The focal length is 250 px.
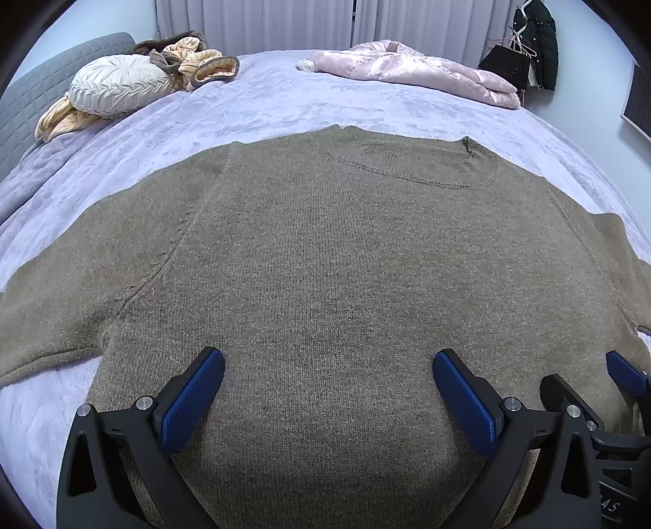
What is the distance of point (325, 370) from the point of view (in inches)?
3.52

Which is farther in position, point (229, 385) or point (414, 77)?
point (414, 77)

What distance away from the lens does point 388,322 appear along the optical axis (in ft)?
0.334

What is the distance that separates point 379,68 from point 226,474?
681 mm

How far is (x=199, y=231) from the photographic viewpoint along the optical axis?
0.425 feet

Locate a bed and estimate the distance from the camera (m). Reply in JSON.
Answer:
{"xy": [284, 101], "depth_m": 0.282}

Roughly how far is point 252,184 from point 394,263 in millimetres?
107

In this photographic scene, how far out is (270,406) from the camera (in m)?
0.081

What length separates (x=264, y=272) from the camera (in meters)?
0.115

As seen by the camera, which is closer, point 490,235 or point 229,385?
point 229,385

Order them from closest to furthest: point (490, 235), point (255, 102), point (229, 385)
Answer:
point (229, 385) < point (490, 235) < point (255, 102)

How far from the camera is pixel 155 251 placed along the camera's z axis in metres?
0.119

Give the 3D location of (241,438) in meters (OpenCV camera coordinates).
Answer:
(-0.030, 0.056, 0.073)

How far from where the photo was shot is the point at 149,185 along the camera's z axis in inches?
6.16

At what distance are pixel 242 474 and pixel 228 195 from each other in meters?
0.153

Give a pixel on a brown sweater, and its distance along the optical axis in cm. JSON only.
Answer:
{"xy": [325, 265], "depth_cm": 11.9}

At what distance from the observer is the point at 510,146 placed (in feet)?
0.803

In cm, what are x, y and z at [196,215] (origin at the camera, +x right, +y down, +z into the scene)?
(-8.1, -4.0, 13.8)

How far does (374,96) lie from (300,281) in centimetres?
35.5
